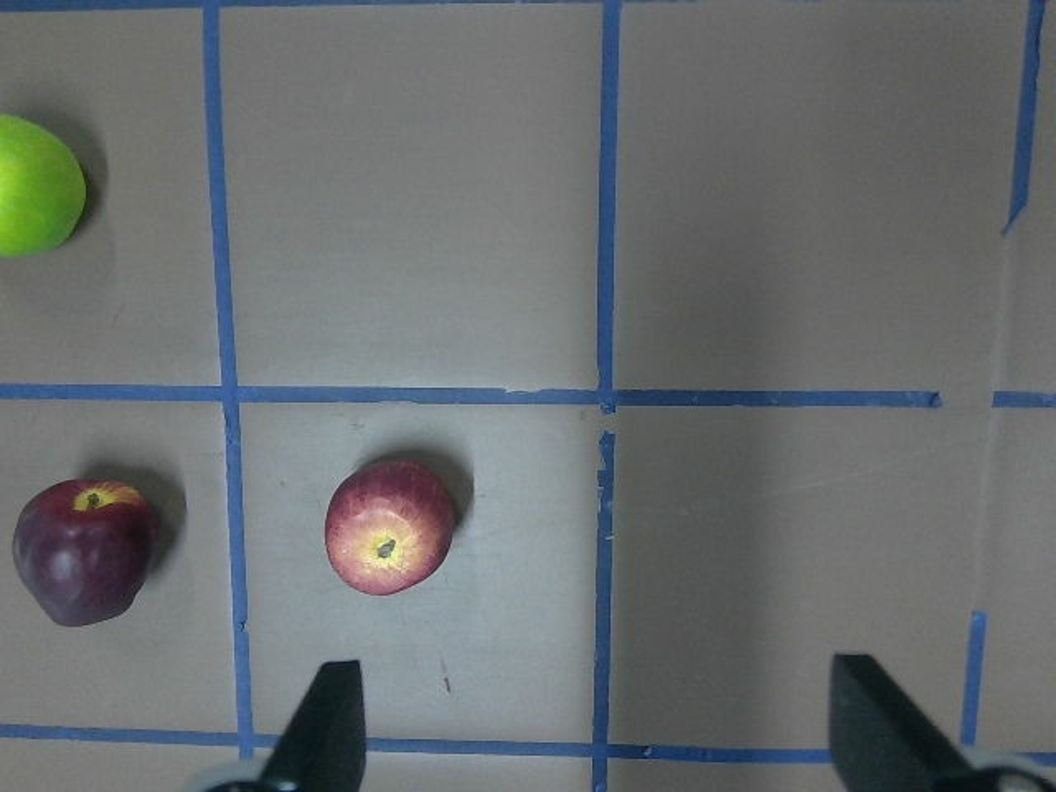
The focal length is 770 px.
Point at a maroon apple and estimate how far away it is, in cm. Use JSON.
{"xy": [83, 550], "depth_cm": 42.4}
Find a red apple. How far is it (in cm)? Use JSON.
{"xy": [391, 525], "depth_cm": 42.1}
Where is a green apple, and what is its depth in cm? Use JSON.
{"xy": [30, 185], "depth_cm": 40.9}
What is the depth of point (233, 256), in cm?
46.1
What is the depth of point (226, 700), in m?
0.510
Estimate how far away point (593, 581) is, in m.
0.484
